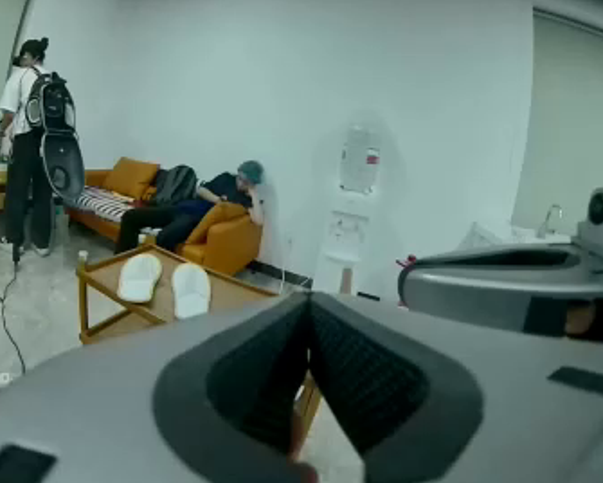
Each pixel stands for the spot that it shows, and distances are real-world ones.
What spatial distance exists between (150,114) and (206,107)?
2.274ft

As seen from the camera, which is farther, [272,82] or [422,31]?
[272,82]

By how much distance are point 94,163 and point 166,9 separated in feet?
6.19

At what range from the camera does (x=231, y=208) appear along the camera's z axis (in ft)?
5.75

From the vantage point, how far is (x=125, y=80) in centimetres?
223.9

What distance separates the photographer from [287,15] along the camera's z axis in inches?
64.62

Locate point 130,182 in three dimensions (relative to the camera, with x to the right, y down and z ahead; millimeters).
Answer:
(-1542, -451, 2171)

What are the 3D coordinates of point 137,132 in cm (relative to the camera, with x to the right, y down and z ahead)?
(-168.0, -101.4, 233.5)

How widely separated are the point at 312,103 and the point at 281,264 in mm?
1297

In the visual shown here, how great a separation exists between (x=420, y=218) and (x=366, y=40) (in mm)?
1357

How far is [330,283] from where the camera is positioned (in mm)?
1864

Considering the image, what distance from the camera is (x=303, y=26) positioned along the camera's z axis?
1.64m

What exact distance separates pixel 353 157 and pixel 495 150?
1.01 meters

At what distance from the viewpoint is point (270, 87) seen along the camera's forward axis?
1.86m

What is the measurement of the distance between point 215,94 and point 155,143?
80.5cm

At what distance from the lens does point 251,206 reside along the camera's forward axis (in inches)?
77.83

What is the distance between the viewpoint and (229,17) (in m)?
1.77

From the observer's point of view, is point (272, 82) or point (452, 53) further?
point (272, 82)

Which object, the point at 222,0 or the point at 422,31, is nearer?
the point at 422,31

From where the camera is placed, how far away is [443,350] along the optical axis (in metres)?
0.08

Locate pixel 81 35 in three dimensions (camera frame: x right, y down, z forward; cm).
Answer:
(-233.9, -194.3, 178.2)
